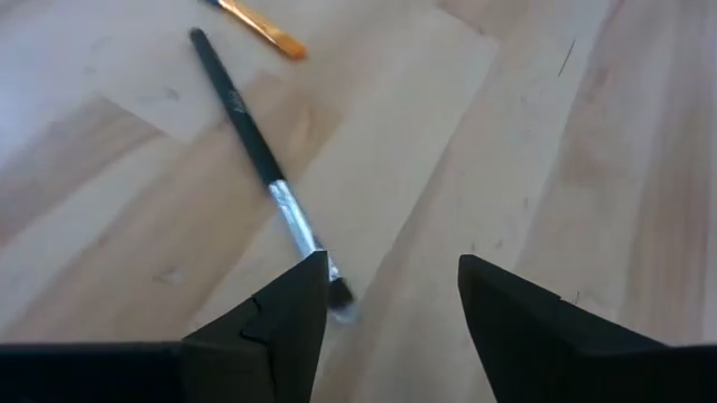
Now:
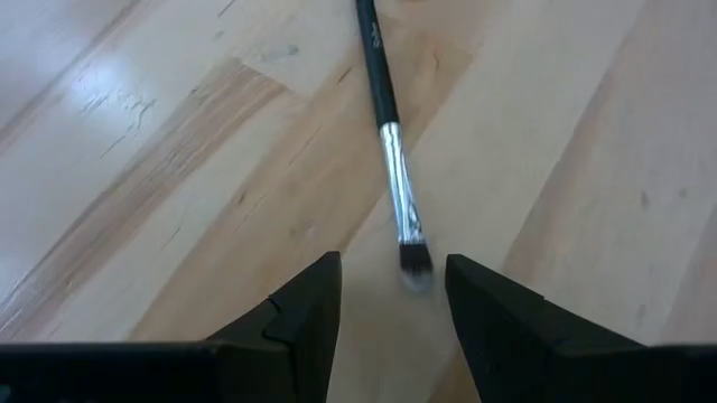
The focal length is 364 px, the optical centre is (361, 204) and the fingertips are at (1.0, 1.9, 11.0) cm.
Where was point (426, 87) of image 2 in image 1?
[300, 143]
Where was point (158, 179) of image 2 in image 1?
[11, 211]
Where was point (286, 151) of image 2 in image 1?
[157, 195]
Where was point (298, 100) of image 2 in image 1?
[175, 144]
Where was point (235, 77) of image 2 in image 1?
[105, 116]
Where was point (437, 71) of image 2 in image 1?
[311, 127]
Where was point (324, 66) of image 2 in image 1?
[203, 114]
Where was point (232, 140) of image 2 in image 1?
[98, 179]
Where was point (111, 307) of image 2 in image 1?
out of view
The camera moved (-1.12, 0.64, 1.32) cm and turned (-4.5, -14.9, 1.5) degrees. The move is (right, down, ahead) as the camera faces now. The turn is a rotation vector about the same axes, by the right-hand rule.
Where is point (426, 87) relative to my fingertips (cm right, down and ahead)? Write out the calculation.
Match in image 1: (300, 143)
Lens distortion: small
With the camera's turn undone = (300, 143) rotated by (4.5, 14.9, -1.5) degrees = (393, 114)
Parallax in x = 393 - 426 = -33 px
Pixels from centre = 393 - 361 = 32 px
Depth = (focal length * move right - pixels from centre * move ahead) / parallax = (364 * (-1.12) - 32 * 1.32) / (-33) = (-407.68 - 42.24) / (-33) = -449.92 / (-33) = 13.6 cm
Right of the camera = (x - centre x) * depth / focal length = (426 - 361) * 13.6 / 364 = 2.4 cm
Down from the camera = (y - centre y) * depth / focal length = (87 - 204) * 13.6 / 364 = -4.4 cm
Offset = (right, down, depth) - fingertips = (2.4, -4.4, 13.6) - (1.0, 1.9, 11.0) = (1.4, -6.3, 2.6) cm
Is that point where the fingertips would close? no
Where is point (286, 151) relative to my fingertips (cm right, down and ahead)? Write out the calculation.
Match in image 1: (157, 195)
Lens distortion: small
With the camera's turn undone = (157, 195) rotated by (4.5, 14.9, -1.5) degrees = (267, 172)
Parallax in y = 172 - 151 = 21 px
Pixels from centre = 172 - 204 = -32 px
Depth = (focal length * move down - pixels from centre * move ahead) / parallax = (364 * 0.64 - (-32) * 1.32) / 21 = (232.96 - (-42.24)) / 21 = 275.2 / 21 = 13.1 cm
Right of the camera = (x - centre x) * depth / focal length = (286 - 361) * 13.1 / 364 = -2.7 cm
Down from the camera = (y - centre y) * depth / focal length = (151 - 204) * 13.1 / 364 = -1.9 cm
Offset = (right, down, depth) - fingertips = (-2.7, -1.9, 13.1) - (1.0, 1.9, 11.0) = (-3.7, -3.8, 2.1) cm
Is that point where the fingertips would close? no
